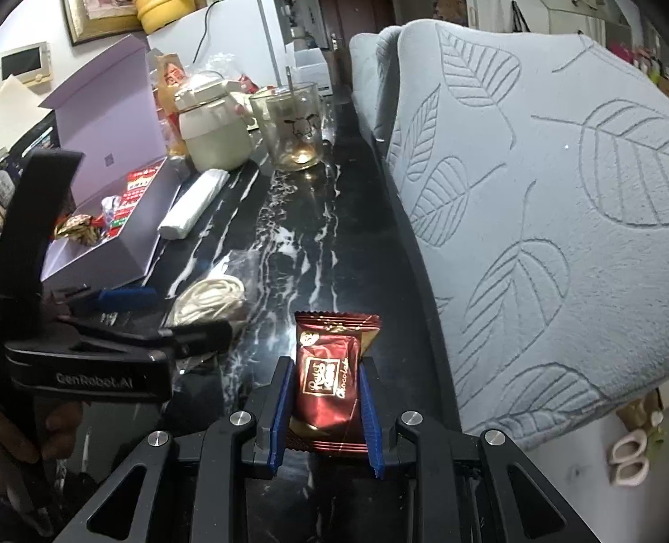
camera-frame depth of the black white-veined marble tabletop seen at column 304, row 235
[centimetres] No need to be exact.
25 cm
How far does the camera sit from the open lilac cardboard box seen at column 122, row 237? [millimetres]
217 mm
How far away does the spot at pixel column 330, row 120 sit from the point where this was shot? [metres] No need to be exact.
0.50 m
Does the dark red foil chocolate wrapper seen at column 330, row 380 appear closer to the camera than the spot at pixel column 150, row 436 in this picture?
nope
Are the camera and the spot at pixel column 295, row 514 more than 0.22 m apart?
nope
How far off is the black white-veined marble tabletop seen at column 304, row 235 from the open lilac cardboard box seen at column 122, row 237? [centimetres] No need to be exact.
18 cm
